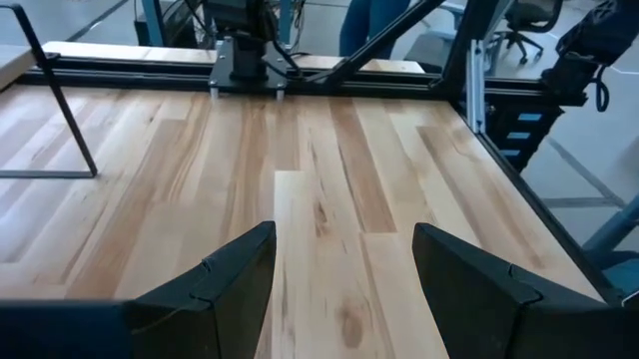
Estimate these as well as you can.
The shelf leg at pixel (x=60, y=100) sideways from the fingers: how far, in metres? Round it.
0.26 left
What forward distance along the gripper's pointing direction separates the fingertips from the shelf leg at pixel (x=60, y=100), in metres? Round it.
0.21
